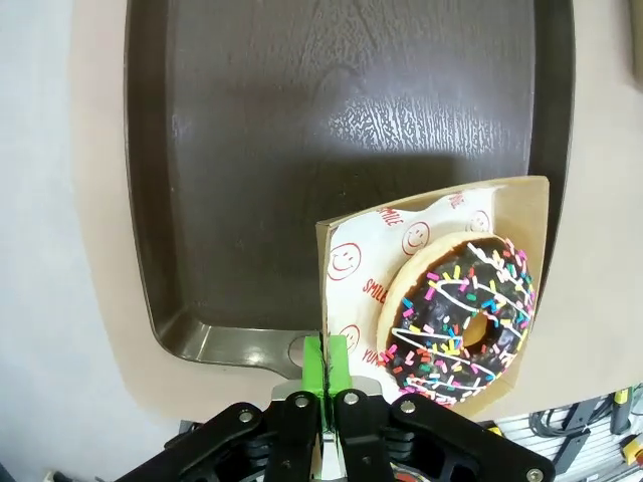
(1) In terms of depth, which comes first from the camera: the cardboard box at (536, 226) or the point at (383, 137)?
Solution: The cardboard box at (536, 226).
(2) What's the distance between the cardboard box at (536, 226) and the point at (232, 263)?
Solution: 19.8 centimetres.
(3) 12 centimetres — is the point at (54, 19) closer than that to the camera?
Solution: No.
(4) What distance separates the point at (159, 411) from the camera?
Solution: 31.3 centimetres.
(5) distance from the point at (368, 308) to the point at (480, 252)?
Solution: 6.0 centimetres.
(6) please estimate depth for the point at (215, 396)
Solution: 30.0 centimetres.
(7) What is the distance between the camera and the point at (232, 263)?
Solution: 25.3 centimetres.
